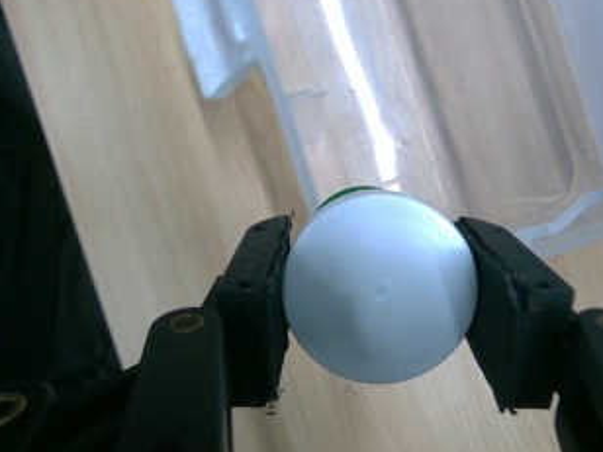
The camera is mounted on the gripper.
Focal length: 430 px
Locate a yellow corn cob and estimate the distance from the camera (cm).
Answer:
I don't see any yellow corn cob in this image.
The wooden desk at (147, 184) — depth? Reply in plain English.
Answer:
It's 28.5 cm away.
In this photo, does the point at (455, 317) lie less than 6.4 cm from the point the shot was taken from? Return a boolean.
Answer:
False
